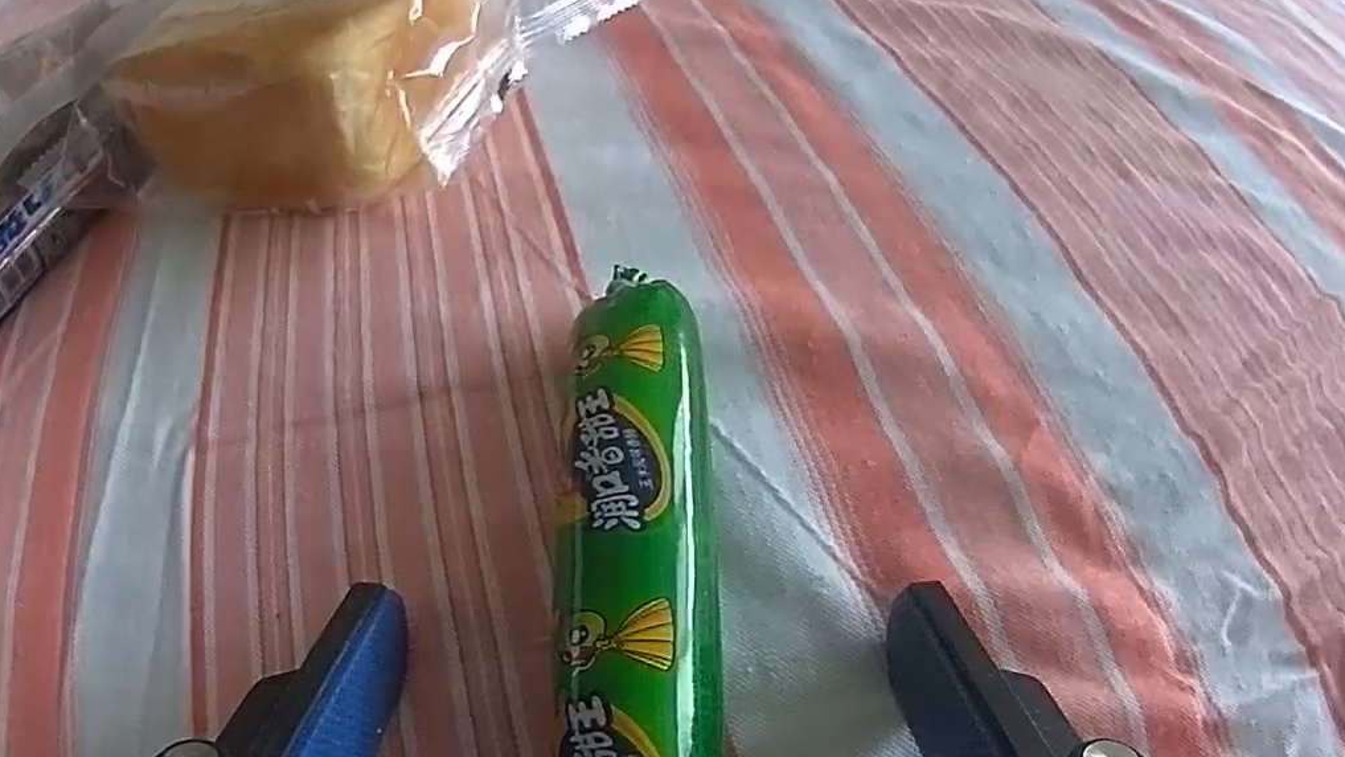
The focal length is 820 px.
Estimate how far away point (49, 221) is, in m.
0.169
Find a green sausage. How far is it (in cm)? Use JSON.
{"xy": [638, 621], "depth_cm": 10.0}
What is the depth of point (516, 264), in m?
0.171
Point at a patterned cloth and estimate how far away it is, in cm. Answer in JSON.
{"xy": [1115, 293], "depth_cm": 16.4}
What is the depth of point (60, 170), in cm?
17.5
